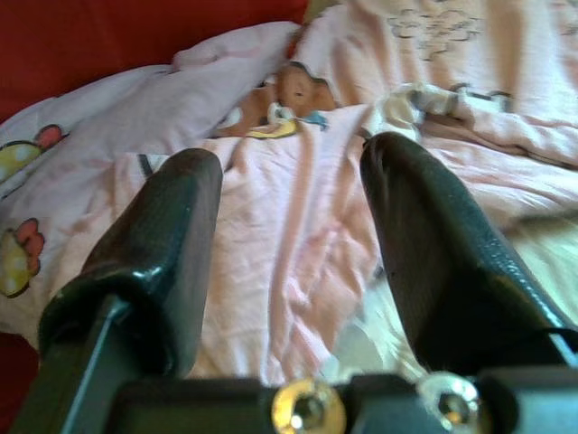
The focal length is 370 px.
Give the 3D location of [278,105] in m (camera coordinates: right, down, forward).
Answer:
(-0.010, -0.140, 0.460)

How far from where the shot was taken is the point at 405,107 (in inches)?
14.97

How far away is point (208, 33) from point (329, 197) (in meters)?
0.346

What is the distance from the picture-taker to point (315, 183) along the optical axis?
33.5cm

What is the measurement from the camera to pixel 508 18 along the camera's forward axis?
1.863 feet

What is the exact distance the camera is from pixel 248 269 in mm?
284

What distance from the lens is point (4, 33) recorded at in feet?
1.117

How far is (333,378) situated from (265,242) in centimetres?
12.4

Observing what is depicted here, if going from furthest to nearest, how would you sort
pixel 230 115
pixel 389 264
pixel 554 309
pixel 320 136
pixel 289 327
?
pixel 230 115 → pixel 320 136 → pixel 289 327 → pixel 389 264 → pixel 554 309

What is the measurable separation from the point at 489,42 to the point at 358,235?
1.432 ft

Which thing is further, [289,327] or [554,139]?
[554,139]

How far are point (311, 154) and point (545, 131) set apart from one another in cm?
28.0

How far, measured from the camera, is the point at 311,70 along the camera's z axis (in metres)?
0.497

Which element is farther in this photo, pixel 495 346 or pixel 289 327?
pixel 289 327

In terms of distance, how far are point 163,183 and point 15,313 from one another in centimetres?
40.6

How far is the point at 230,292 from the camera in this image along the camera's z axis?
0.277 m

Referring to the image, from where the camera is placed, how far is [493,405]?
0.051m

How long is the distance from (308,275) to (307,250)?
2.1 centimetres

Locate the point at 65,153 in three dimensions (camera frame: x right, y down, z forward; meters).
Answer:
(-0.243, -0.068, 0.393)

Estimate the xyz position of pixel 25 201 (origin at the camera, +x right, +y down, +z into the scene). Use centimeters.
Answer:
(-27.1, -1.4, 37.2)

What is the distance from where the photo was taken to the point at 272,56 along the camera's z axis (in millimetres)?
520

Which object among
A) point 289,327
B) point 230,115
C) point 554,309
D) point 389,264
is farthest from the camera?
point 230,115

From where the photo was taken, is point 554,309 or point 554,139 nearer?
point 554,309
